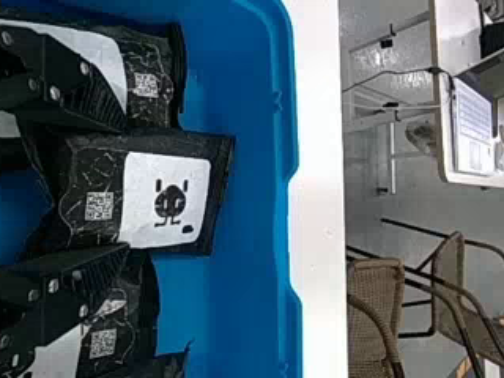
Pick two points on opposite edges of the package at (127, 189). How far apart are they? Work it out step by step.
Real size ≈ 10.8 cm
Edge pixels: (47, 191), (223, 187)
Apparent size = √((223 - 47)² + (191 - 187)²) = 176 px
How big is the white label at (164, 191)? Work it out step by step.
Real size ≈ 5.4 cm
Edge pixels: (160, 246), (168, 157)
Apparent size = √((168 - 160)² + (246 - 157)²) = 89 px
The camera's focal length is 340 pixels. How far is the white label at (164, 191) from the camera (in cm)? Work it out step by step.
Distance from the camera = focal length × real size / apparent size = 340 × 5.4 / 89 = 20.6 cm
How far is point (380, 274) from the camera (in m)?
1.171
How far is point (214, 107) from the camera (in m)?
0.267
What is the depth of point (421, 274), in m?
1.471
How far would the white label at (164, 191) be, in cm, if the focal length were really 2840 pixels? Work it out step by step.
Distance from the camera = focal length × real size / apparent size = 2840 × 5.4 / 89 = 172.3 cm
